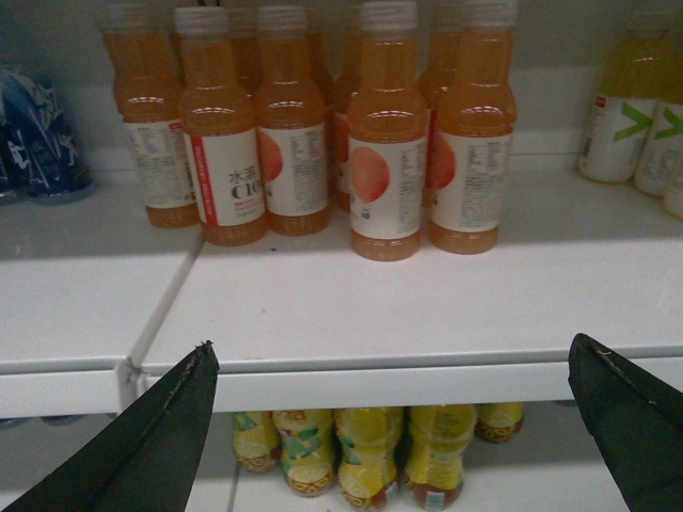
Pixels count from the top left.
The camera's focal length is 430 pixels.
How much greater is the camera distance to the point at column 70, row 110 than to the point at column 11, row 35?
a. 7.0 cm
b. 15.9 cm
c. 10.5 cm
a
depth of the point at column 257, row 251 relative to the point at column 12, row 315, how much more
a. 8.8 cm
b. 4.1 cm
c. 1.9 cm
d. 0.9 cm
a
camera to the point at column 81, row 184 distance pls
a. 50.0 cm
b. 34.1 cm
a
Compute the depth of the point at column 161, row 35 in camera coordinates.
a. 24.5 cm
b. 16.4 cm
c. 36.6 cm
c
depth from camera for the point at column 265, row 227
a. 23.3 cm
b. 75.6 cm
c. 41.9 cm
c
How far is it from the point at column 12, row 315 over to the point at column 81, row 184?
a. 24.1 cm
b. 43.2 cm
a
